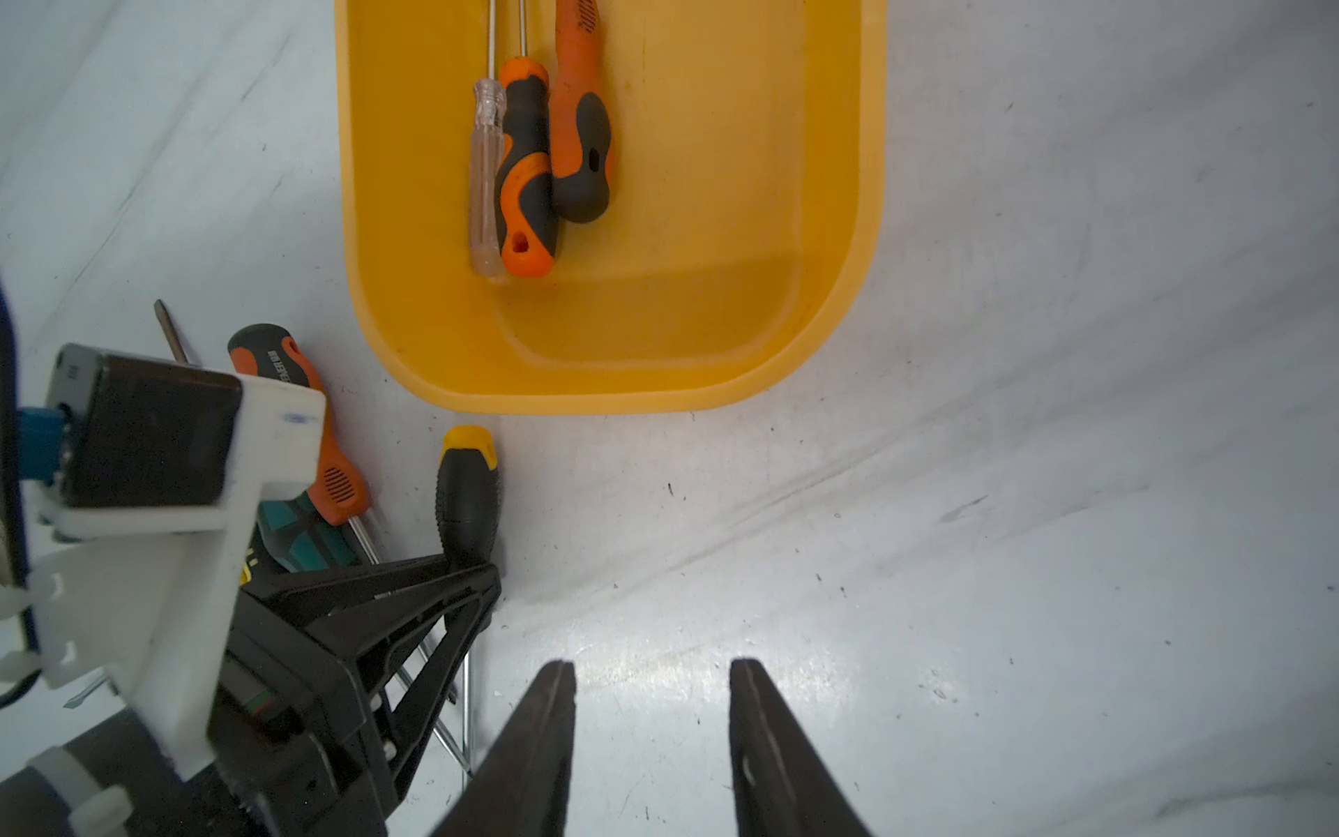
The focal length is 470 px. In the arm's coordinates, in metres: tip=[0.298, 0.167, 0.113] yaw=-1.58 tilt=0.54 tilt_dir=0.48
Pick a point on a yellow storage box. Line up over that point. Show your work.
Yellow storage box: pixel (724, 217)
Spot straight below the gripper: (722, 555)
Gap right in the image ≈ 0.001 m
Gap up in the image ≈ 0.124 m
Image right, in the arm's axes = (cos(yaw), sin(yaw)) = (cos(-1.58), sin(-1.58)) = (-0.009, -1.000)
Image up, in the arm's axes = (-sin(yaw), cos(yaw)) = (1.000, -0.009)
Move = gap right · image right + gap up · image up = 0.001 · (-0.009, -1.000) + 0.124 · (1.000, -0.009) = (0.124, -0.002) m
Goal = tip + move = (0.298, 0.167) + (0.124, -0.002) = (0.422, 0.165) m
Distance to move = √(0.124² + (-0.002)²) = 0.124 m
Lined up to begin with (within 0.02 m)? 0.124 ≥ 0.02, so no
